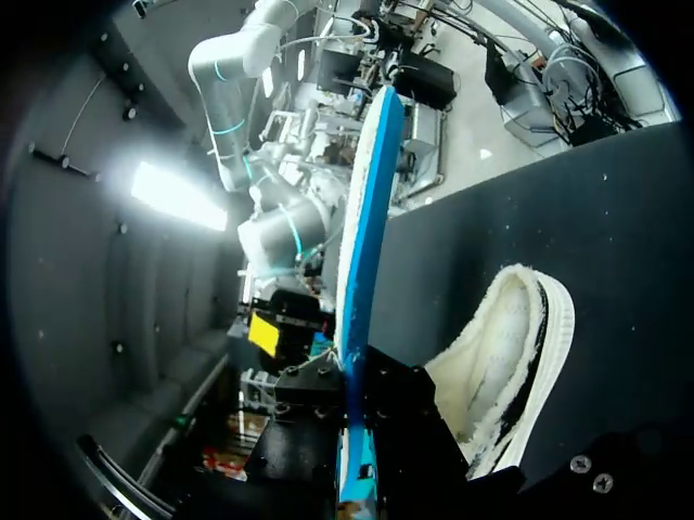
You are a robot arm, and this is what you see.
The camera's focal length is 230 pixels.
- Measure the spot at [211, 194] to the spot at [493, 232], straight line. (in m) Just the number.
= 3.95
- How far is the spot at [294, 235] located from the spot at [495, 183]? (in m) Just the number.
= 0.33
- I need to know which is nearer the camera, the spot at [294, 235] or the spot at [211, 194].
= spot at [294, 235]
